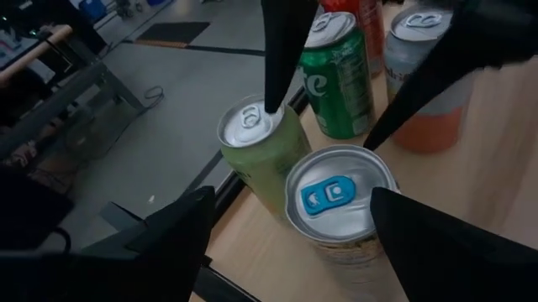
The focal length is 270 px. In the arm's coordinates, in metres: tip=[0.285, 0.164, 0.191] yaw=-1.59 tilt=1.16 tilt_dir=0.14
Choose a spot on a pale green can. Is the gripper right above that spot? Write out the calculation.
Pale green can: at (256, 147)
Going straight down, the gripper lands at: (309, 225)
Offset right in the picture ~ -0.033 m
Offset up in the picture ~ 0.074 m
Picture right, in the arm's axes = (cos(yaw), sin(yaw)) = (cos(-1.59), sin(-1.59)) = (-0.019, -1.000)
Picture up, in the arm's axes = (-sin(yaw), cos(yaw)) = (1.000, -0.019)
Move = offset right * picture right + offset up * picture up = -0.033 * (-0.019, -1.000) + 0.074 * (1.000, -0.019) = (0.075, 0.032) m
New position = tip + move = (0.285, 0.164) + (0.075, 0.032) = (0.360, 0.196) m
Length of the move = sqrt(0.075**2 + 0.032**2) = 0.082 m
Lined up (within 0.02 m)? 0.082 >= 0.02, so no
